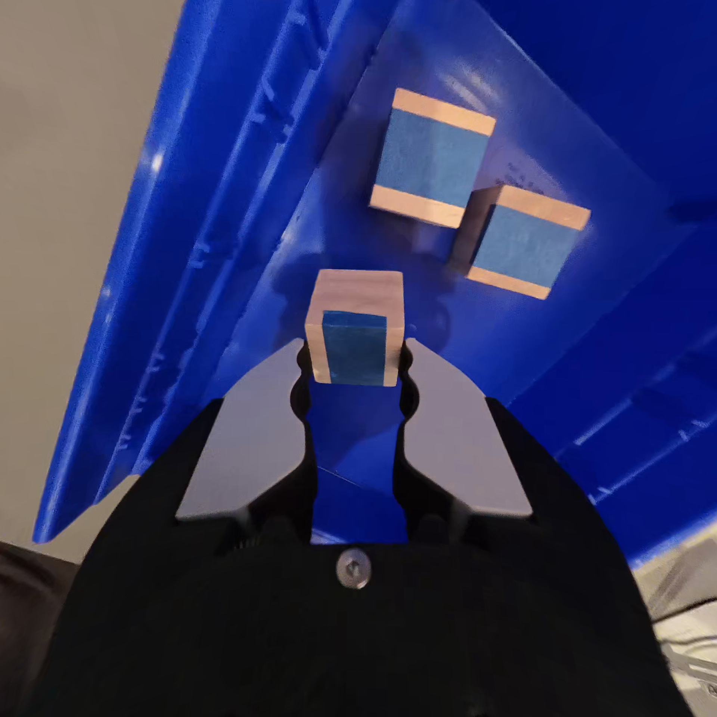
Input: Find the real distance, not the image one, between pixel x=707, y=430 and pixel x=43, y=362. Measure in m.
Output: ~0.361 m
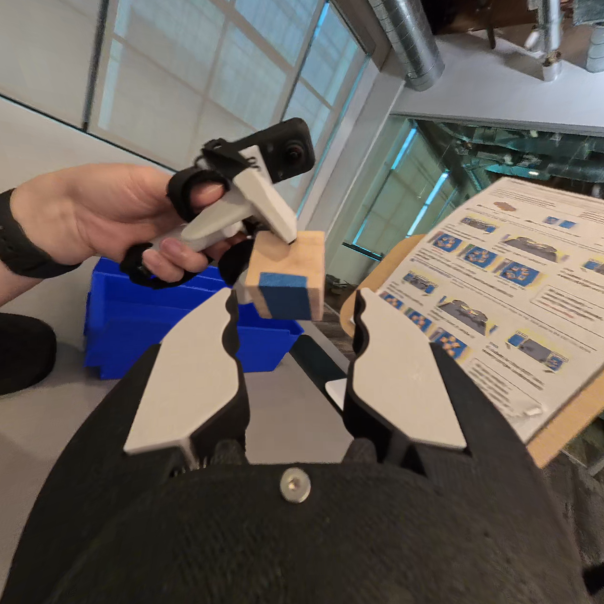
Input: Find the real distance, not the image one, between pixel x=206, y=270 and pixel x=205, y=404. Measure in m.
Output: ~0.491 m
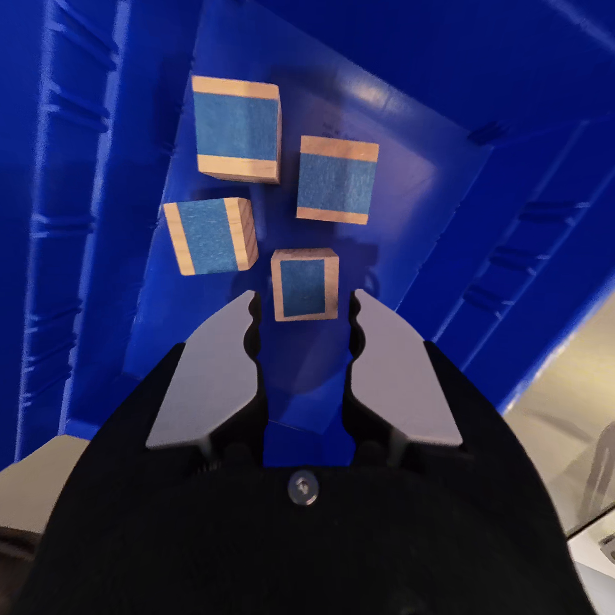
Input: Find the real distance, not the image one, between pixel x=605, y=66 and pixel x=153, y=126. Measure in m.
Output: ~0.194 m
